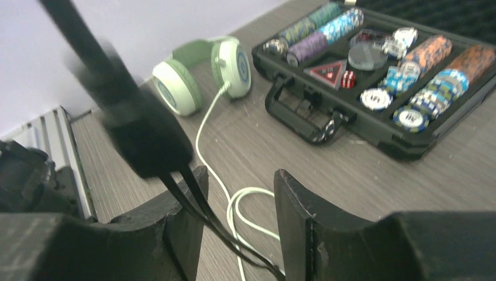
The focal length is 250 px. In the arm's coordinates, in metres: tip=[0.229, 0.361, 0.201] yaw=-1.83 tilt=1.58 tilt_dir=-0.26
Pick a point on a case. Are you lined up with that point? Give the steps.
Case: pixel (403, 144)
Spot straight below the gripper: (273, 264)
Gap right in the image ≈ 0.172 m
Gap up in the image ≈ 0.115 m
Image right, in the arm's axes = (cos(yaw), sin(yaw)) = (cos(-1.83), sin(-1.83)) = (-0.256, -0.967)
Image up, in the arm's axes = (-sin(yaw), cos(yaw)) = (0.967, -0.256)
Move = gap right * image right + gap up * image up = 0.172 * (-0.256, -0.967) + 0.115 * (0.967, -0.256) = (0.067, -0.196) m
Target = tip + move = (0.229, 0.361) + (0.067, -0.196) = (0.296, 0.165) m
Length of the move = sqrt(0.067^2 + (-0.196)^2) = 0.207 m
Lined up (within 0.02 m)? 0.207 >= 0.02, so no
